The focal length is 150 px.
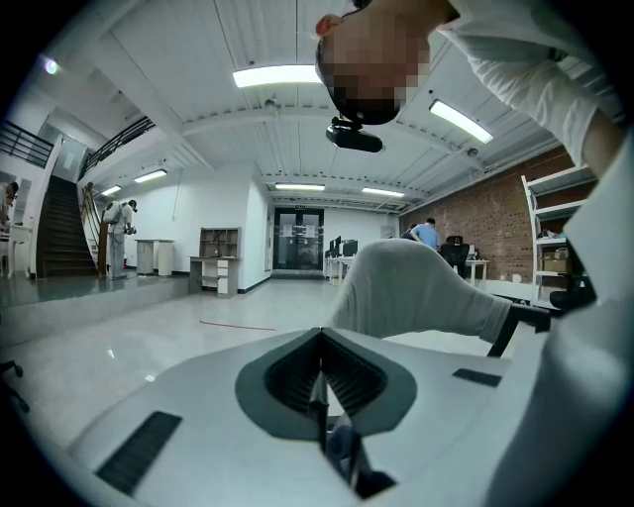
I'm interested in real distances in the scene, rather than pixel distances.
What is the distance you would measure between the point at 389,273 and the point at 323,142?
111.24 inches

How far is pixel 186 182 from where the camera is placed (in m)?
2.538

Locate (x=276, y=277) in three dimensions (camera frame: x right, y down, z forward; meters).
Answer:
(-1.166, 0.652, 4.258)

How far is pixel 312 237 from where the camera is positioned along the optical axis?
172.28 inches

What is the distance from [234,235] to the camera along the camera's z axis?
2591 millimetres

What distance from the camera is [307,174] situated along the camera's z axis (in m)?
3.456

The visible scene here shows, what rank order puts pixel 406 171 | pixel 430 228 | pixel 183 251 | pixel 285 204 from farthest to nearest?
pixel 285 204
pixel 406 171
pixel 183 251
pixel 430 228

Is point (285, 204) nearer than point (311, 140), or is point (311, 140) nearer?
point (311, 140)

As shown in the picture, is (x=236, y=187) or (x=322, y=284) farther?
(x=322, y=284)

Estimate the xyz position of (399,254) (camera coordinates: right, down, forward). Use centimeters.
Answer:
(23.7, -0.2, 39.4)

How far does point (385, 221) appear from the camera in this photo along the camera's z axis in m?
4.558

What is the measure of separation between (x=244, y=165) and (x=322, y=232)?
107.34 inches

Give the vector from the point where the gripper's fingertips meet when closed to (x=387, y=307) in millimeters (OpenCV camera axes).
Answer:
(178, 82, 246)

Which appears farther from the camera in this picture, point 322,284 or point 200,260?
point 322,284

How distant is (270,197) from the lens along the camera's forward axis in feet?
13.951

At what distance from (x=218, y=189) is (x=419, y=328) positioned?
361.6cm

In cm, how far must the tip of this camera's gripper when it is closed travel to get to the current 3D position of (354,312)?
22.8

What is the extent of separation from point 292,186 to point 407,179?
2931mm

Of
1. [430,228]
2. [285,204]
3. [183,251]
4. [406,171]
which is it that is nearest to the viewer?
[430,228]

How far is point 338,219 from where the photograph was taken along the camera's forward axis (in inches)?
175.09

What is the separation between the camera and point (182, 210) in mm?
2527

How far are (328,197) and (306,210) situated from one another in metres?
0.756

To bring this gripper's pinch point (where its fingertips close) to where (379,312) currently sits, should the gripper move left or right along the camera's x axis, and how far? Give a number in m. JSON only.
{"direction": "right", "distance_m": 0.153}

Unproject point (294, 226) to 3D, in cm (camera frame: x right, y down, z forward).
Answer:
(-65.1, -87.1, 433.6)

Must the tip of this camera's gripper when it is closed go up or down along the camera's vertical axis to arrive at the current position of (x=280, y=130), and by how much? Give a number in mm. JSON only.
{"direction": "up", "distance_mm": 2108}

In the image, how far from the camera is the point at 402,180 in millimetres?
3362

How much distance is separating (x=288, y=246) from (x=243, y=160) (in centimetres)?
250.5
